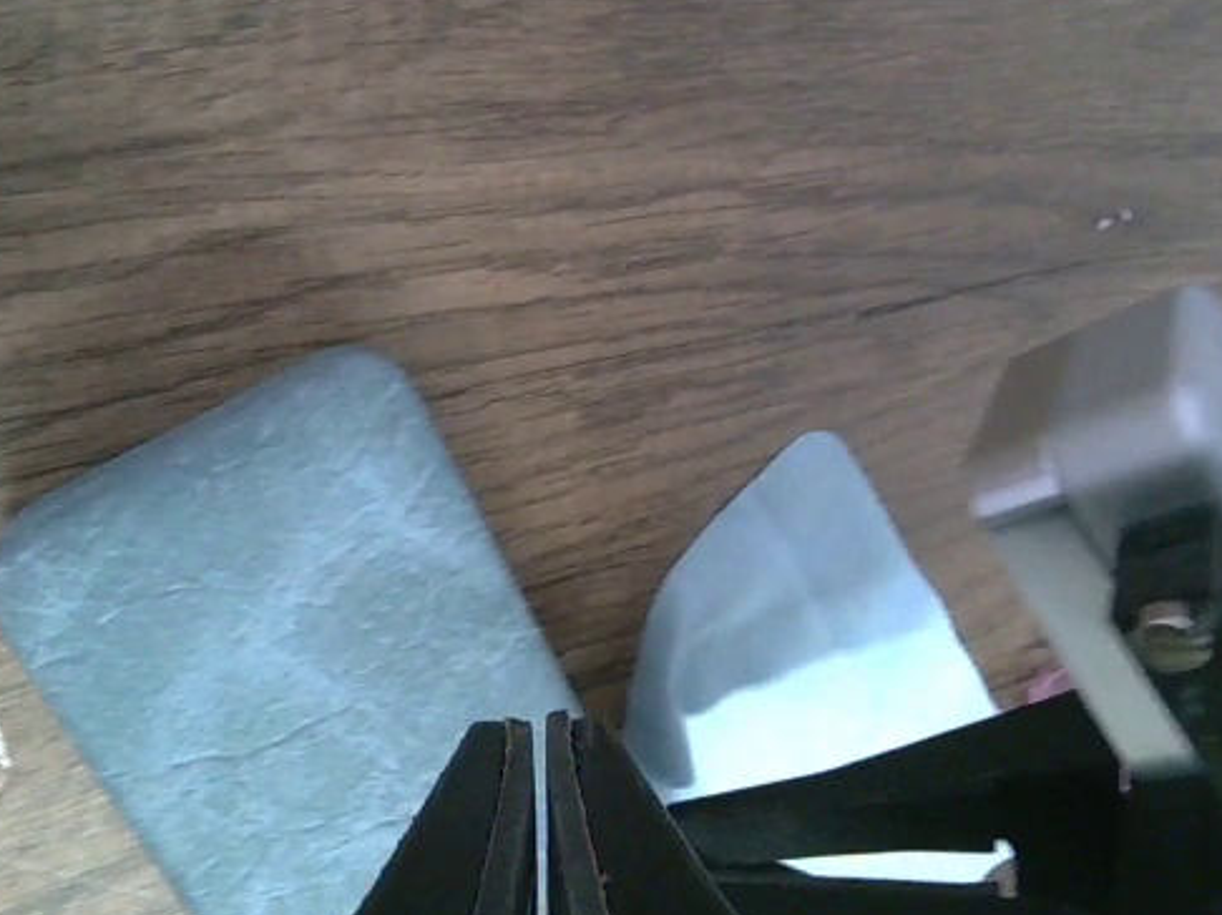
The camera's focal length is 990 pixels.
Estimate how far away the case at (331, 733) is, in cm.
14.3
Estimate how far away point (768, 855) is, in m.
0.169
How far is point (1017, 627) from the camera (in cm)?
25.4
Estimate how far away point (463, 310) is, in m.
0.185
